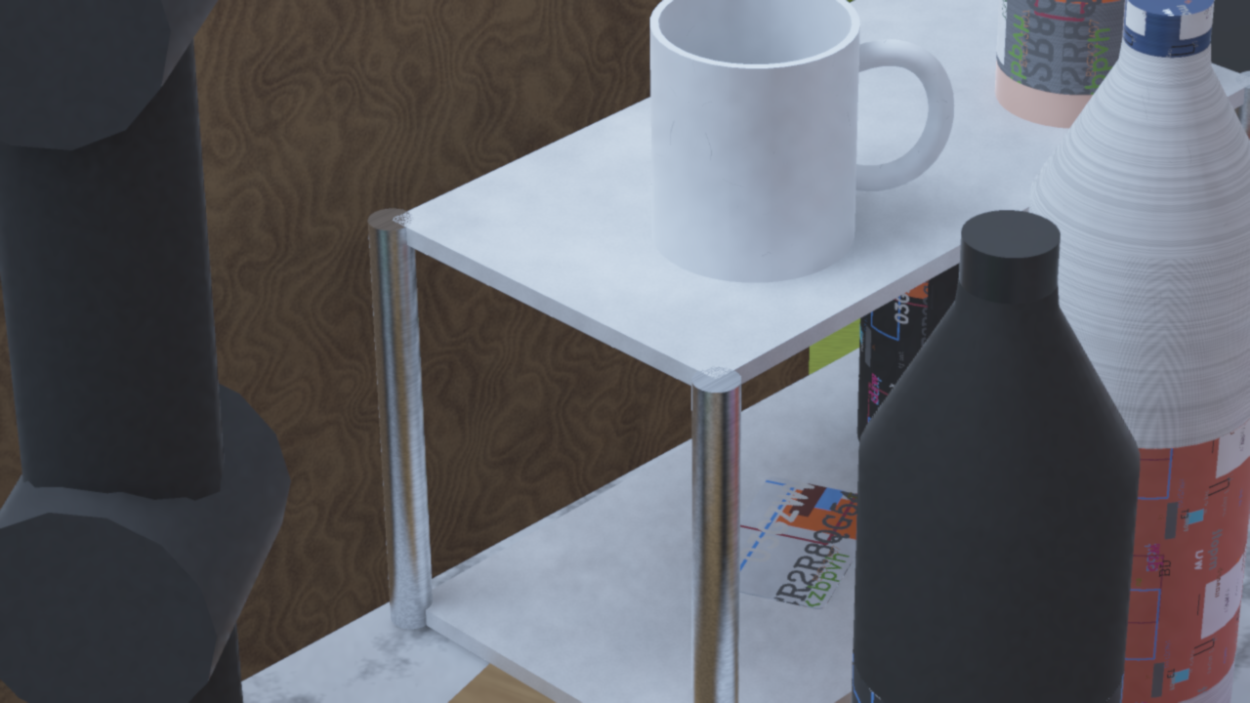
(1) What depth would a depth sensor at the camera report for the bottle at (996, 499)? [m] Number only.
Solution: 1.03
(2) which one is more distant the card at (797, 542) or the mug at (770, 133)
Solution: card
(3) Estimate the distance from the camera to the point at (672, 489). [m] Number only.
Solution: 1.46
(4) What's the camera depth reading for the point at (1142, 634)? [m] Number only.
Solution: 1.25
